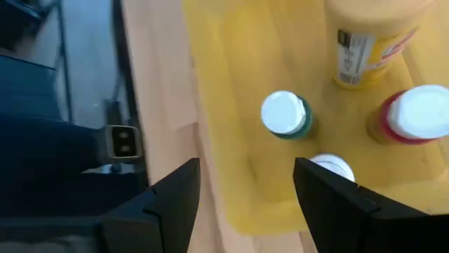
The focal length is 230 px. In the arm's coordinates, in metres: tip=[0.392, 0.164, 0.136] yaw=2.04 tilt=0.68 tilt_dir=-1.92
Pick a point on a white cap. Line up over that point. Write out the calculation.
White cap: at (418, 112)
Going straight down, the gripper lands at: (307, 159)
Gap right in the picture ≈ 0.074 m
Gap up in the picture ≈ 0.026 m
Picture right, in the arm's axes = (cos(yaw), sin(yaw)) = (cos(2.04), sin(2.04)) = (-0.452, 0.892)
Picture up, in the arm's axes = (-sin(yaw), cos(yaw)) = (-0.892, -0.452)
Move = gap right × picture right + gap up × picture up = 0.074 × (-0.452, 0.892) + 0.026 × (-0.892, -0.452) = (-0.057, 0.054) m
Target = tip + move = (0.392, 0.164) + (-0.057, 0.054) = (0.335, 0.218) m
Length of the move = √((-0.057)² + 0.054²) = 0.079 m
Lined up before the move (within 0.02 m)? 0.079 ≥ 0.02, so no
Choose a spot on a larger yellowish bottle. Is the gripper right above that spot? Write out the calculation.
Larger yellowish bottle: at (372, 25)
Going straight down, the gripper lands at: (307, 159)
Gap right in the picture ≈ 0.054 m
Gap up in the picture ≈ 0.062 m
Picture right, in the arm's axes = (cos(yaw), sin(yaw)) = (cos(2.04), sin(2.04)) = (-0.452, 0.892)
Picture up, in the arm's axes = (-sin(yaw), cos(yaw)) = (-0.892, -0.452)
Move = gap right × picture right + gap up × picture up = 0.054 × (-0.452, 0.892) + 0.062 × (-0.892, -0.452) = (-0.080, 0.020) m
Target = tip + move = (0.392, 0.164) + (-0.080, 0.020) = (0.312, 0.184) m
Length of the move = √((-0.080)² + 0.020²) = 0.082 m
Lined up (within 0.02 m)? 0.082 ≥ 0.02, so no
